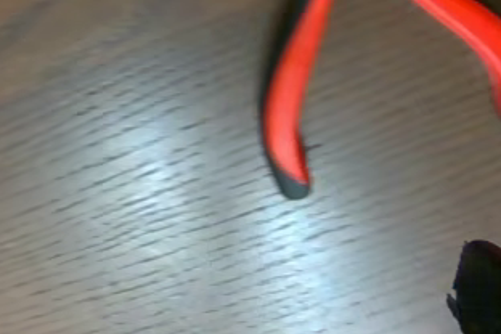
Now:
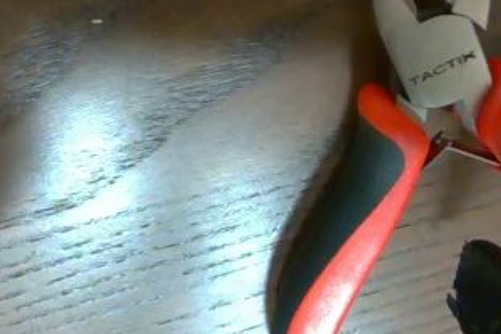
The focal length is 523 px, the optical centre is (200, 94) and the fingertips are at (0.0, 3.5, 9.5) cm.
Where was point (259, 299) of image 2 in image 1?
[251, 107]
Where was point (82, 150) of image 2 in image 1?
out of view
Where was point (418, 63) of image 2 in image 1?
out of view
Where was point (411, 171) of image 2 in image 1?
out of view
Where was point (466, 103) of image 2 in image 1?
out of view
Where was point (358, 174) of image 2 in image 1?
out of view
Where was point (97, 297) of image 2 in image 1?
[142, 108]
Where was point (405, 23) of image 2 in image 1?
out of view
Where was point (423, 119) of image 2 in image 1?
out of view
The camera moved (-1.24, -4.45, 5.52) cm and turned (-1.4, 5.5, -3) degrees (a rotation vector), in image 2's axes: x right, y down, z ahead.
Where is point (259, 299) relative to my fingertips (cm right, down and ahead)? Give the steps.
In image 1: (251, 107)
Lens distortion: small
Without the rotation = (251, 107) rotated by (1.4, -5.5, 3) degrees = (200, 96)
Shift in y = 96 - 299 = -203 px
Pixels from centre = 96 - 94 = 2 px
Depth = (focal length * move down - pixels from centre * move ahead) / shift = (523 * (-4.45) - 2 * 5.52) / (-203) = (-2327.35 - 11.04) / (-203) = -2338.39 / (-203) = 11.5 cm
Right of the camera = (x - centre x) * depth / focal length = (259 - 200) * 11.5 / 523 = 1.3 cm
Down from the camera = (y - centre y) * depth / focal length = (299 - 94) * 11.5 / 523 = 4.5 cm
Offset = (right, down, depth) - fingertips = (1.3, 4.5, 11.5) - (0.0, 3.5, 9.5) = (1.3, 1.0, 2.0) cm
Between the fingers? maybe
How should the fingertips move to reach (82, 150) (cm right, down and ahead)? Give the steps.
In image 1: out of view, so can't triangulate
Depth ≈ 9.6 cm
Right of the camera = (x - centre x) * depth / focal length = (82 - 200) * 9.6 / 523 = -2.2 cm
Down from the camera = (y - centre y) * depth / focal length = (150 - 94) * 9.6 / 523 = 1.0 cm
Offset = (right, down, depth) - fingertips = (-2.2, 1.0, 9.6) - (0.0, 3.5, 9.5) = (-2.2, -2.5, 0.1) cm
Between the fingers? no
